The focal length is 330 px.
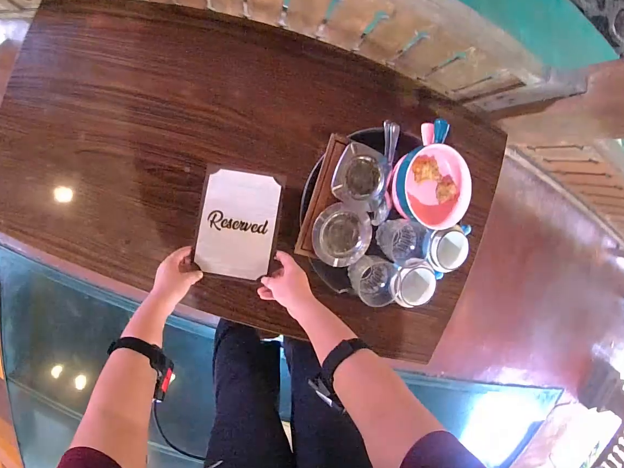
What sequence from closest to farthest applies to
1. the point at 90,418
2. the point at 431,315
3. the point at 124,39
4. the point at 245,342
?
1. the point at 90,418
2. the point at 124,39
3. the point at 431,315
4. the point at 245,342

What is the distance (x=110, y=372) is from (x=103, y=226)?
361mm

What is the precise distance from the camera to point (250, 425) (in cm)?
62.2

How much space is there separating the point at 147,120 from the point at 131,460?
1.894 feet

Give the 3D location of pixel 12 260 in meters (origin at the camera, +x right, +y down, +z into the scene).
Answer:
(-1.135, 0.098, 0.889)

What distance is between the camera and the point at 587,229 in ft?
4.374

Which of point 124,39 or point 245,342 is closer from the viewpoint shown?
point 124,39

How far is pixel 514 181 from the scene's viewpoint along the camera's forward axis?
114.3 centimetres

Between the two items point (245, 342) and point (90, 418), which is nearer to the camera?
point (90, 418)

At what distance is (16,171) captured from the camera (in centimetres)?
50.4

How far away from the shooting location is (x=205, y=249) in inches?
21.81

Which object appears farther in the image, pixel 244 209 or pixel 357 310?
pixel 357 310

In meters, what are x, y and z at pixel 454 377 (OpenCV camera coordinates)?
(0.631, 0.606, 1.251)

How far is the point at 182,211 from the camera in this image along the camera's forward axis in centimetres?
60.2

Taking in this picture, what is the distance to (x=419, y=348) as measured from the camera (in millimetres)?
724

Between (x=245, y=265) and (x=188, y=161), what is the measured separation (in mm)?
229

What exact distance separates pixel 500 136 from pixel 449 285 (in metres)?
0.386

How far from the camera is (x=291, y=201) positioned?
662 mm

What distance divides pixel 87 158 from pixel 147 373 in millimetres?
456

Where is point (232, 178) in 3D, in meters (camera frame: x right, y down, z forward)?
(-0.136, -0.097, 0.562)

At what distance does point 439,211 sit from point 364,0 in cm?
42.2

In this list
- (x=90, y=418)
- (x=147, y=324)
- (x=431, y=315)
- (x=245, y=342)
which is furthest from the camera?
(x=245, y=342)

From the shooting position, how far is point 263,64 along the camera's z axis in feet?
1.907
